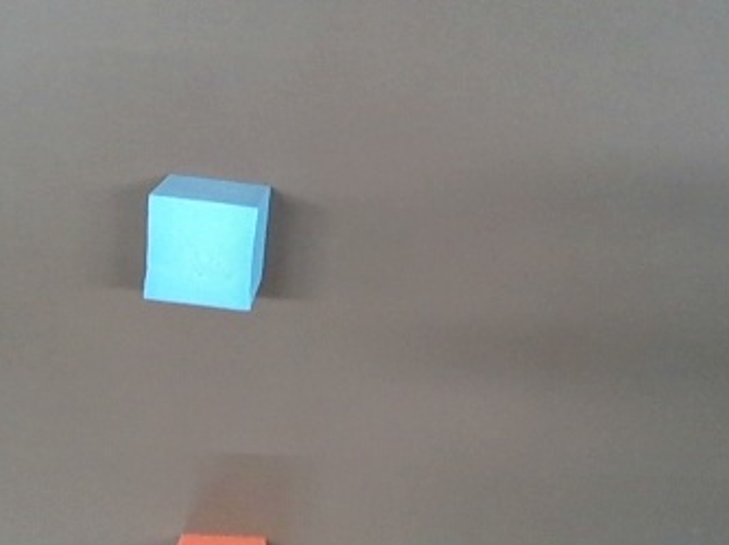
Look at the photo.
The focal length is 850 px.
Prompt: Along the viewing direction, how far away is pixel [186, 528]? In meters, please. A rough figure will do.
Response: 0.58

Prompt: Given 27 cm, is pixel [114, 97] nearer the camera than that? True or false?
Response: false

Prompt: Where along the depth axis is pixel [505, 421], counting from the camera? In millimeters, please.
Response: 559

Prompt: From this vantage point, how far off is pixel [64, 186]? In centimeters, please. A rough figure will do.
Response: 51

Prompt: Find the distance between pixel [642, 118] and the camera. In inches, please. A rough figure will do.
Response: 20

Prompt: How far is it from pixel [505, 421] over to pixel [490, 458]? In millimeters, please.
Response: 29

